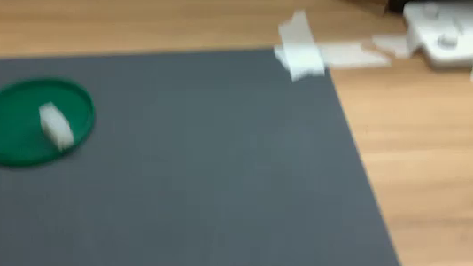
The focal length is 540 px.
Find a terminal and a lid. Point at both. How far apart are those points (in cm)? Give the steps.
Terminal: at (56, 125), depth ~ 38.1 cm
Lid: at (17, 123), depth ~ 40.4 cm
Difference in the image plane ~ 3.6 cm
Depth difference = 40.4 - 38.1 = 2.3 cm
Straight-line distance = sqrt(difference in the image plane**2 + depth difference**2) = sqrt(3.6**2 + 2.3**2) = 4.3 cm
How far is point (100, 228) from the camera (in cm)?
34.5
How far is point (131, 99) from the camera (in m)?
0.430
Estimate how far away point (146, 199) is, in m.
0.363
